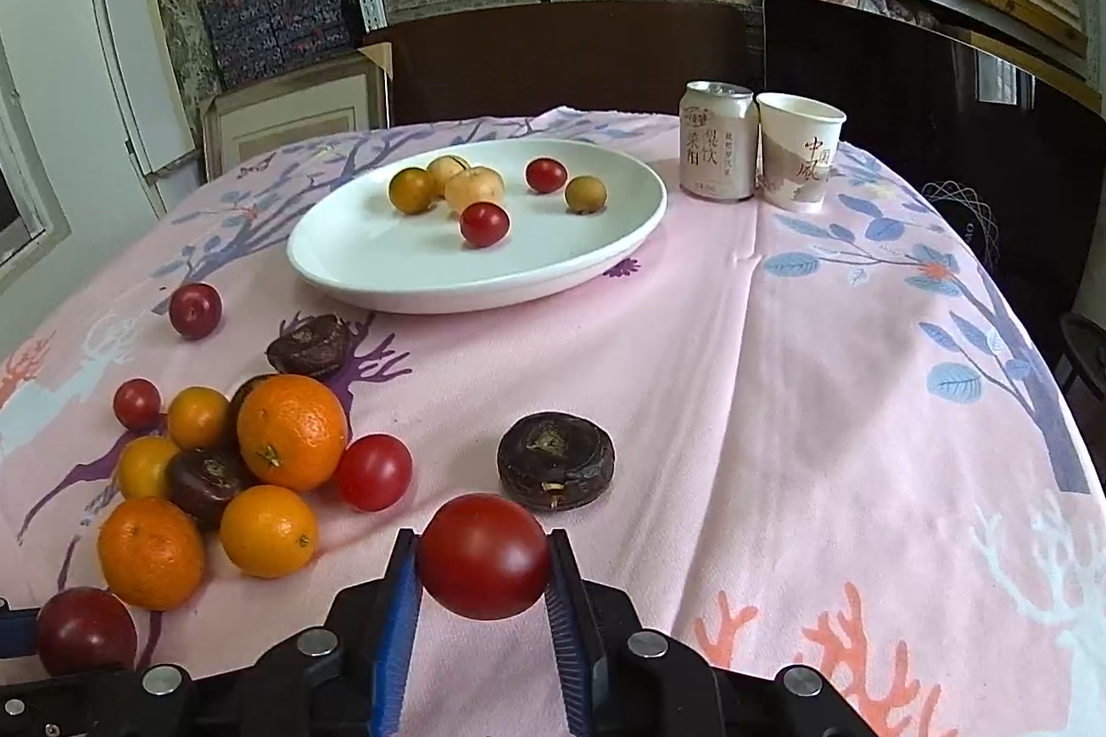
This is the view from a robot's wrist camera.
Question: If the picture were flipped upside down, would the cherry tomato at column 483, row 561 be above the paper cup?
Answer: yes

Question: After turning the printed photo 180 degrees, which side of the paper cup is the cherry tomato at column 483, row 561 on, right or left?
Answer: right

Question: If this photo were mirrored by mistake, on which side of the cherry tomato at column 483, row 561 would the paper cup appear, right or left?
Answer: left

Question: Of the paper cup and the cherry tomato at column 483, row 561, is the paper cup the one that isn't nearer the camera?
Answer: yes

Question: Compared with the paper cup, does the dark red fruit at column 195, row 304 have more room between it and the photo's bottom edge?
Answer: no

